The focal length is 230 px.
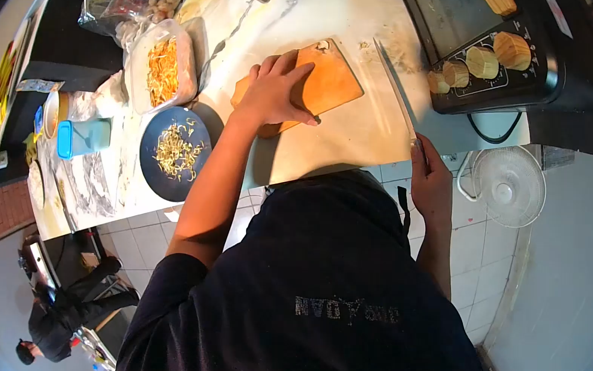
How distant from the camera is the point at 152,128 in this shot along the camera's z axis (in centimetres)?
42.8

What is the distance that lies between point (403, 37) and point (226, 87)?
14.98 inches

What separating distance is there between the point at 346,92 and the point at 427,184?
0.218 meters

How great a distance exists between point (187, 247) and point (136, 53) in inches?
21.02

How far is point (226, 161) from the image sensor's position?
0.320 metres

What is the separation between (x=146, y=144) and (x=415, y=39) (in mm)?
622

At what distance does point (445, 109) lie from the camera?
34.7cm

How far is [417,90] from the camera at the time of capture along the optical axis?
0.390 metres

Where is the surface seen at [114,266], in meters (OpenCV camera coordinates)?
(-1.948, 0.813, 1.783)

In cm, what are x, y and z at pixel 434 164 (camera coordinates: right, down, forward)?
(21.3, -3.6, 31.2)

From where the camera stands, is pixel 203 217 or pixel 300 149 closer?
pixel 203 217

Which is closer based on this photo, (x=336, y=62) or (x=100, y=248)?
(x=336, y=62)

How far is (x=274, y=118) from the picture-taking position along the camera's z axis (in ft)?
1.132

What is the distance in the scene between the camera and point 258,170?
1.522 ft

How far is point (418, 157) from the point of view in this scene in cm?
32.9

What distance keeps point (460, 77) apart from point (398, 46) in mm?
184

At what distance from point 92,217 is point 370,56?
3.082 ft

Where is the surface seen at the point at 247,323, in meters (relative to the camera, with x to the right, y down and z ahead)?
(-0.062, 0.172, 0.249)

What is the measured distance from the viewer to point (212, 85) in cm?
43.9

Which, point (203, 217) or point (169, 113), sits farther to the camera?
point (169, 113)

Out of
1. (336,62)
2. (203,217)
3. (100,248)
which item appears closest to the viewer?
(203,217)

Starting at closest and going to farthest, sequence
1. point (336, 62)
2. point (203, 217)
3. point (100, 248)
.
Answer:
point (203, 217) < point (336, 62) < point (100, 248)

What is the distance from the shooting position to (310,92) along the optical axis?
1.329 feet
